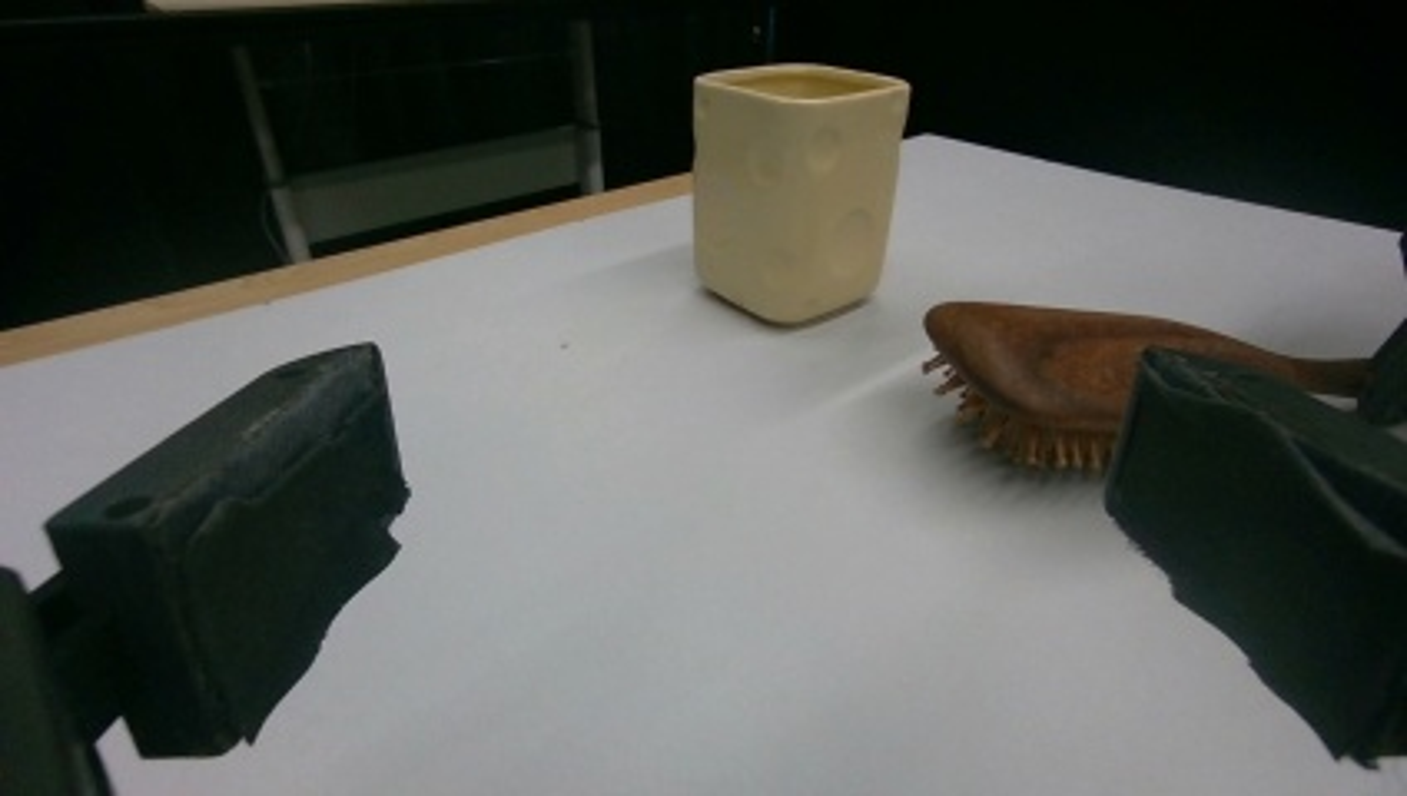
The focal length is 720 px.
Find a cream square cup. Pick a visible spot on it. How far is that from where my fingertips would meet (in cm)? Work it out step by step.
Where the fingertips would meet: pixel (735, 367), depth ≈ 10.8 cm
Cream square cup: pixel (798, 124), depth ≈ 30.3 cm
Forward = object depth − fingertip depth = 30.3 − 10.8 = 19.5 cm
Right of the fingertips ≈ 3.5 cm
Down from the fingertips ≈ -11.1 cm
Total distance = √(forward² + right² + down²) = √(19.5² + 3.5² + (-11.1)²) = 22.7 cm
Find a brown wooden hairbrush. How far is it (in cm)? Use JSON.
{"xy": [1036, 363], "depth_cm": 25.6}
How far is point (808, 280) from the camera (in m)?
0.346
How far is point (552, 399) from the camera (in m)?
0.309
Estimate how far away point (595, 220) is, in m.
0.506
